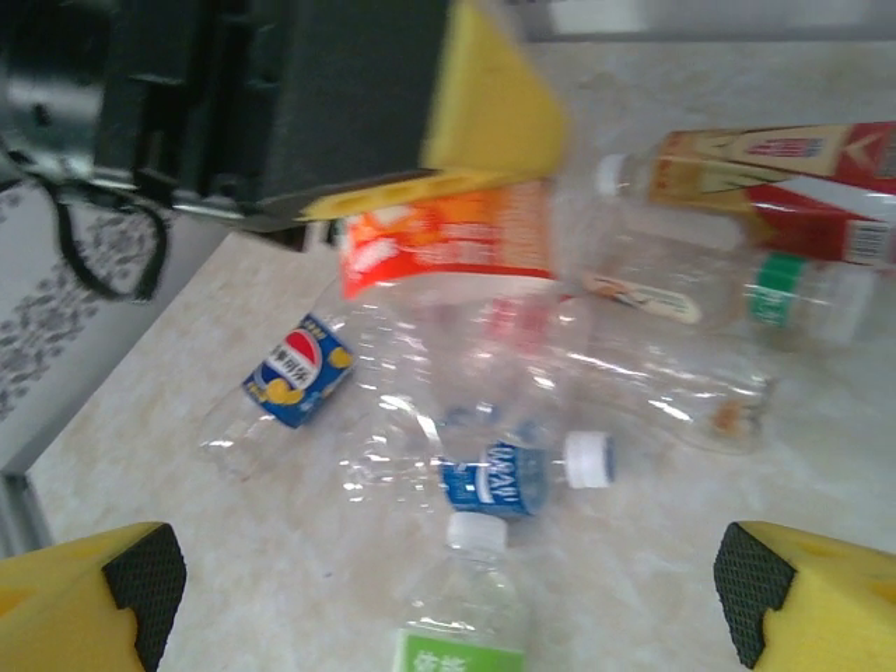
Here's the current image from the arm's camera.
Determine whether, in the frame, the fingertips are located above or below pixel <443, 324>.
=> below
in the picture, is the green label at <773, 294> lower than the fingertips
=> no
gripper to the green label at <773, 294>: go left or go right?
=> right
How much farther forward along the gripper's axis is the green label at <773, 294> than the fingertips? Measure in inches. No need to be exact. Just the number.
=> 8
